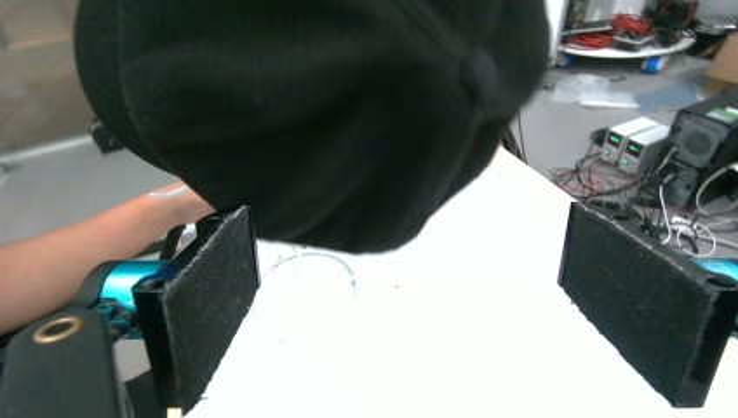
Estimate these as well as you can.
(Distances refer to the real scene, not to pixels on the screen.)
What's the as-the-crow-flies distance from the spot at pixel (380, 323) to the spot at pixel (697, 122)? 1453 mm
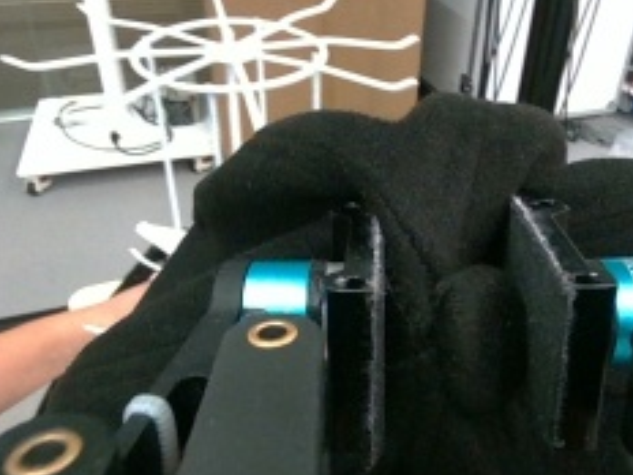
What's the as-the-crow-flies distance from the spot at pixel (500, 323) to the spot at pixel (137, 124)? 2292 mm
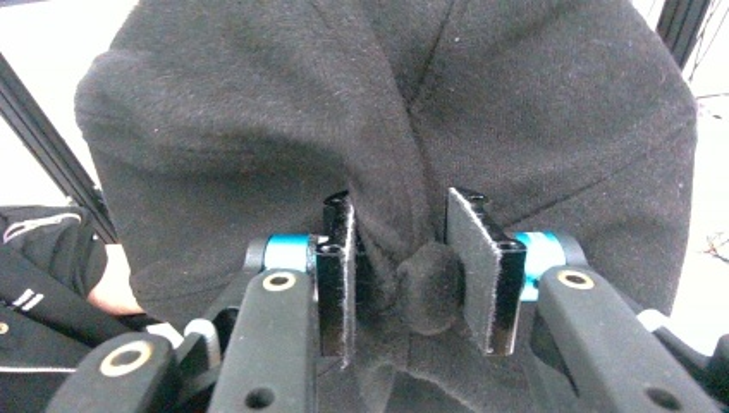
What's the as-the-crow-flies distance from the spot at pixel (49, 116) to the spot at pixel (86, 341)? 1258 mm
